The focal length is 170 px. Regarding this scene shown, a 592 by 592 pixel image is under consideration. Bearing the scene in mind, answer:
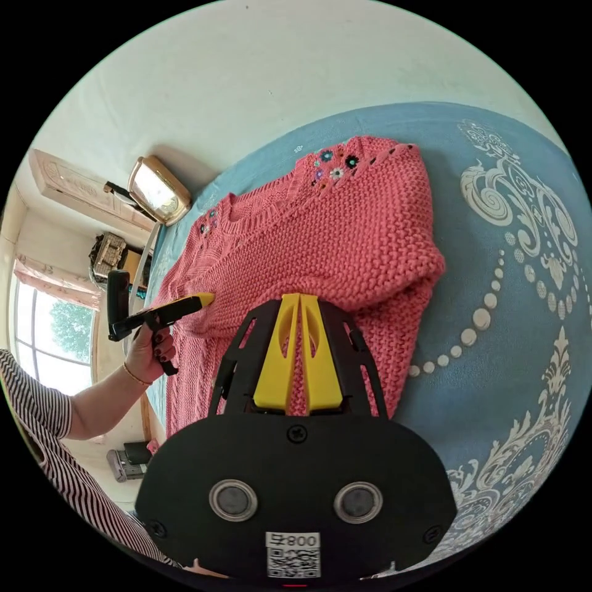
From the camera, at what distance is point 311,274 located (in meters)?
0.203

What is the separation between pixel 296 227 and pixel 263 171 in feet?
0.950

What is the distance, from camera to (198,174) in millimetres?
579

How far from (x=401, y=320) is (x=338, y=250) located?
0.100 meters

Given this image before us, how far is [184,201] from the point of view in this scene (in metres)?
0.625

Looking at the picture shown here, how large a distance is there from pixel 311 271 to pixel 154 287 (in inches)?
37.03

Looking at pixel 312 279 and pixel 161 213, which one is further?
pixel 161 213

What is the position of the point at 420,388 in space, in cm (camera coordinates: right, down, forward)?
(12.0, 8.8, 13.2)

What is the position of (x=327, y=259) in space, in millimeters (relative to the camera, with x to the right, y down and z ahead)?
(33, -47, 195)

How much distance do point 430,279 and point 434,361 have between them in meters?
0.080

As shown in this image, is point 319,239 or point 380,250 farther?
point 319,239

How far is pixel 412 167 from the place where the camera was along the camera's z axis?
0.147 metres

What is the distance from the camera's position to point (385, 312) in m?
0.158

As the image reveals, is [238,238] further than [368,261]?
Yes

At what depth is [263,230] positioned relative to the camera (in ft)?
0.844

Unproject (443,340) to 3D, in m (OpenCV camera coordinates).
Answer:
(0.143, 0.039, 0.132)

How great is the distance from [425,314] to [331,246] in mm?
128

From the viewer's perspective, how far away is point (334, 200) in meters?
0.200

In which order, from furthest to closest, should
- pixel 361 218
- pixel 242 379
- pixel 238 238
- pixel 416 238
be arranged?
pixel 238 238 → pixel 361 218 → pixel 416 238 → pixel 242 379

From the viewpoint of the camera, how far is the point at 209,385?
0.281 m

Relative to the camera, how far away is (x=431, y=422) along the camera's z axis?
4.51 inches

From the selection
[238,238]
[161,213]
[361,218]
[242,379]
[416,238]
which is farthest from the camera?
[161,213]

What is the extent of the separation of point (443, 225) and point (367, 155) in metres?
0.155
